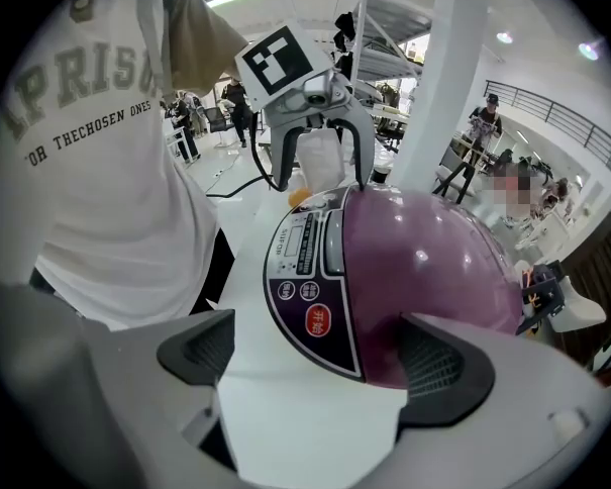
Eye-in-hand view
Q1. How far away does the lid @ <432, 257> sit from the point where this was shot (cm)? A rough figure will do. Format: JSON
A1. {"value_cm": 11}

Q2. what is distance of point <184, 155> to the camera
Give it in cm. A rough figure will do. Format: JSON
A2. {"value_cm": 231}

Q3. Quick check: how far is the lid @ <432, 257> from point <358, 242> (cm)? A rough figure will do. Format: JSON
A3. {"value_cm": 7}

Q4. Which sits in front relative to the camera, point <358, 242> or point <357, 316>? Format: JSON
A4. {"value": "point <357, 316>"}

Q5. Which is more close to camera, point <347, 230> or point <274, 202>? Format: JSON
A5. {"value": "point <347, 230>"}

Q6. Say whether point <404, 172> sits closer to the lens than point <215, 162> does. Format: JSON
A6. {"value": true}

